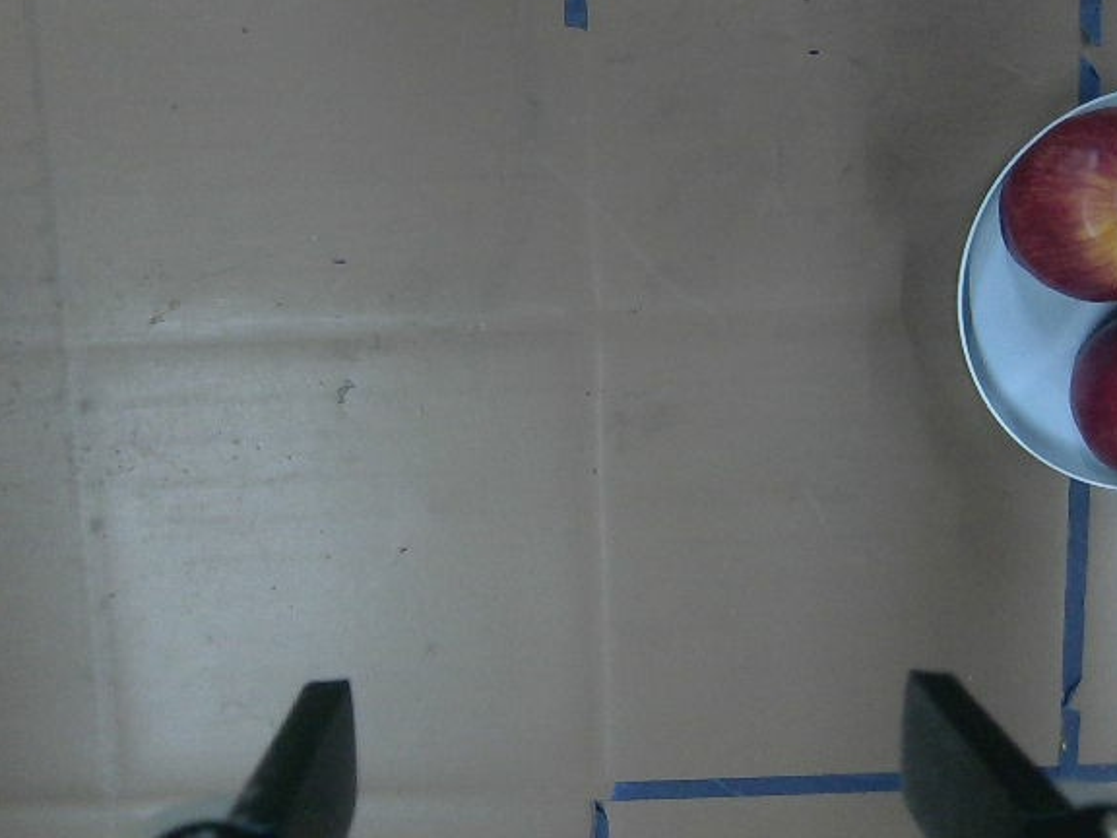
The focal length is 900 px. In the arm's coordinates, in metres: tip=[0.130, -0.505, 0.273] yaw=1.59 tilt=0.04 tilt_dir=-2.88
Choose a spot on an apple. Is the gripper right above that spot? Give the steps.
Apple: pixel (1088, 193)
Going straight down, the gripper lands at: (590, 465)
Error right in the image ~ 0.197 m
Error up in the image ~ 0.115 m
Image right, in the arm's axes = (cos(yaw), sin(yaw)) = (cos(1.59), sin(1.59)) = (-0.019, 1.000)
Image up, in the arm's axes = (-sin(yaw), cos(yaw)) = (-1.000, -0.019)
Move = error right * image right + error up * image up = 0.197 * (-0.019, 1.000) + 0.115 * (-1.000, -0.019) = (-0.119, 0.195) m
Target = tip + move = (0.130, -0.505) + (-0.119, 0.195) = (0.011, -0.310) m
Length of the move = sqrt((-0.119)**2 + 0.195**2) = 0.228 m
Lined up (within 0.02 m)? 0.228 >= 0.02, so no
